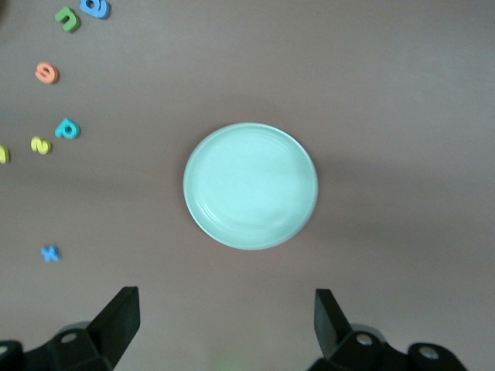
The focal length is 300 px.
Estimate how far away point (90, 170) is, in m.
0.470
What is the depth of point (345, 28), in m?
0.404
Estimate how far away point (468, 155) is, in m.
0.458
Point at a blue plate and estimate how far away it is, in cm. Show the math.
Pixel: (251, 181)
Endpoints: (204, 139), (296, 232)
Size in pixels = sqrt((296 - 204)^2 + (232 - 139)^2) = 131 px
Physical size ≈ 20.1 cm
Depth = focal length * physical size / size in pixels = 300 * 20.1 / 131 = 46.0 cm
